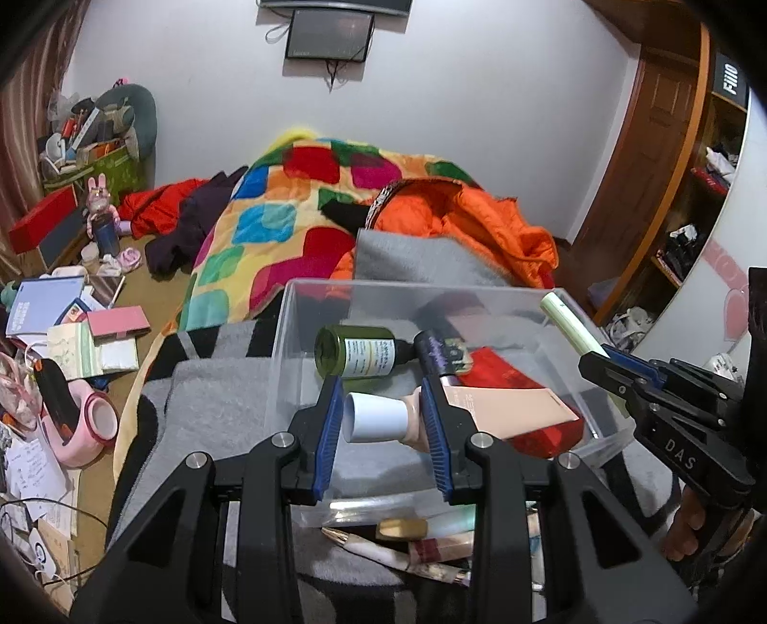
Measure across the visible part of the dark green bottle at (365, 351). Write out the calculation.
Actual size ≈ 3.7 cm
Opposite edges: (365, 326), (365, 377)
Size in the image = 377 − 326 = 51 px
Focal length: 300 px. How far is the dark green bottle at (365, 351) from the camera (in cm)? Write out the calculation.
Distance = focal length × actual size ÷ size in the image = 300 × 3.7 ÷ 51 = 21.8 cm
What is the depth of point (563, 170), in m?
1.72
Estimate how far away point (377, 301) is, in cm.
23.2
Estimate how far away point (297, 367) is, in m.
0.22
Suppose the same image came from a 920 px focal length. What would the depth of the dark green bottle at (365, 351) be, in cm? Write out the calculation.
Distance = focal length × actual size ÷ size in the image = 920 × 3.7 ÷ 51 = 66.7 cm
